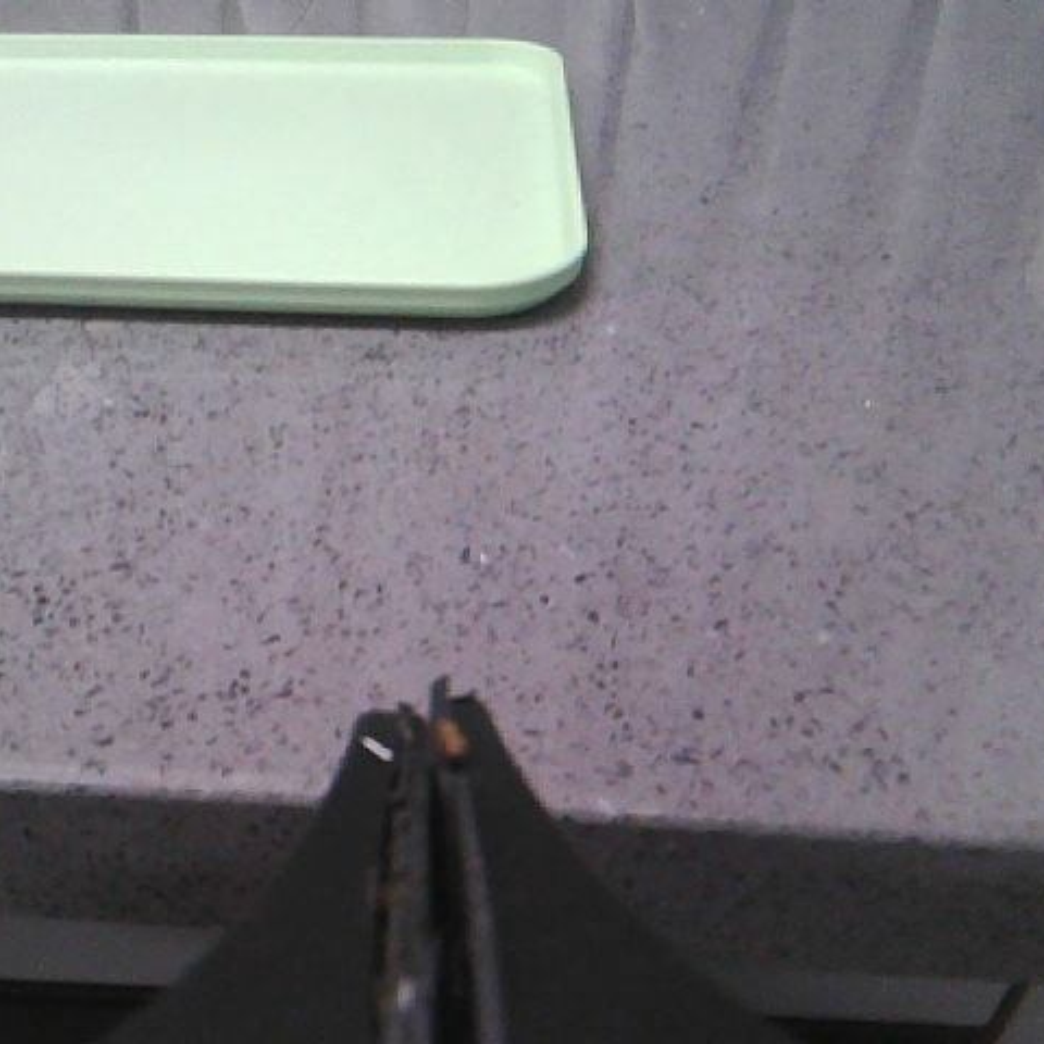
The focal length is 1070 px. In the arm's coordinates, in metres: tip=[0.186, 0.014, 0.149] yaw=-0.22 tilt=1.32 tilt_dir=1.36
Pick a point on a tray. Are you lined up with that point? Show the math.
Tray: pixel (148, 185)
Going straight down, the gripper lands at: (445, 1016)
Offset right in the image ≈ -0.096 m
Offset up in the image ≈ 0.294 m
Image right, in the arm's axes = (cos(yaw), sin(yaw)) = (cos(-0.22), sin(-0.22)) = (0.976, -0.218)
Image up, in the arm's axes = (-sin(yaw), cos(yaw)) = (0.218, 0.976)
Move = offset right · image right + offset up · image up = -0.096 · (0.976, -0.218) + 0.294 · (0.218, 0.976) = (-0.030, 0.308) m
New position = tip + move = (0.186, 0.014) + (-0.030, 0.308) = (0.156, 0.322) m
Distance to move = √((-0.030)² + 0.308²) = 0.309 m
Lined up (within 0.02 m)? 0.309 ≥ 0.02, so no
